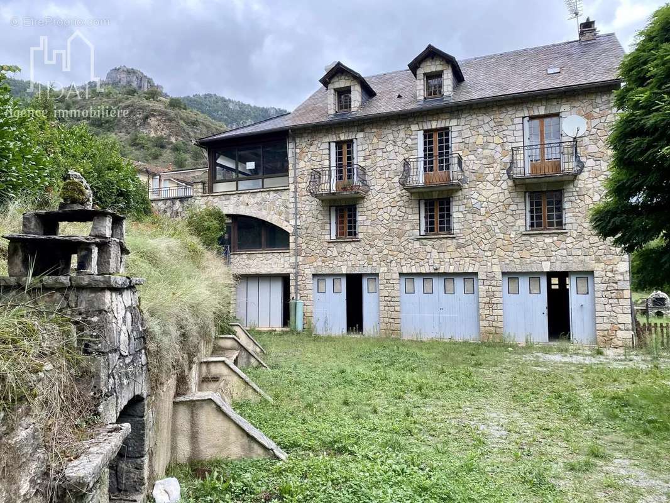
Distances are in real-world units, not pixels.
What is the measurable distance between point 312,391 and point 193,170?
26601 millimetres

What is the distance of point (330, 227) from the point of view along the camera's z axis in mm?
15367

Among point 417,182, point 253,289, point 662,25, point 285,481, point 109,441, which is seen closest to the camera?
point 109,441

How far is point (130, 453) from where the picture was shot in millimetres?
3447

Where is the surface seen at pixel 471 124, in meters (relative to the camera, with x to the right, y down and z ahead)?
(4.60, -4.28, 13.67)

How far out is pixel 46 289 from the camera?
2.80 m

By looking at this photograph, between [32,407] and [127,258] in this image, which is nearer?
[32,407]

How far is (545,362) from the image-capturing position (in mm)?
9977

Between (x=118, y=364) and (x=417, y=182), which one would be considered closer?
(x=118, y=364)

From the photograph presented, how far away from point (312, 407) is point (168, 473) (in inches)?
93.9

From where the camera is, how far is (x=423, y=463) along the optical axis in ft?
14.3

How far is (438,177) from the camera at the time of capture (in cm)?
1370

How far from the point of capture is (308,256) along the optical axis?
15516mm

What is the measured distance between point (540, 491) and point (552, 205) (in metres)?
10.9

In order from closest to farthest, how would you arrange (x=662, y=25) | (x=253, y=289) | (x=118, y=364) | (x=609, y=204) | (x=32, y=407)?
(x=32, y=407) → (x=118, y=364) → (x=662, y=25) → (x=609, y=204) → (x=253, y=289)

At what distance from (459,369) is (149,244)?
6881mm

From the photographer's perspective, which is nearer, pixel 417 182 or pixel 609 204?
pixel 609 204

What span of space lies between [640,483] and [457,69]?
1369 centimetres

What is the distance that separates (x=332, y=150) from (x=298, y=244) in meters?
3.85

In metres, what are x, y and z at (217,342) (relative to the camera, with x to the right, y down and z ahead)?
(-2.53, 1.96, 8.69)

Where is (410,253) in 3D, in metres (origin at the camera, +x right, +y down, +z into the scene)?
(2.66, 0.08, 14.20)

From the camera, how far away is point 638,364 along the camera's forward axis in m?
9.62

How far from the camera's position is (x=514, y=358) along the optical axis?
10570 millimetres
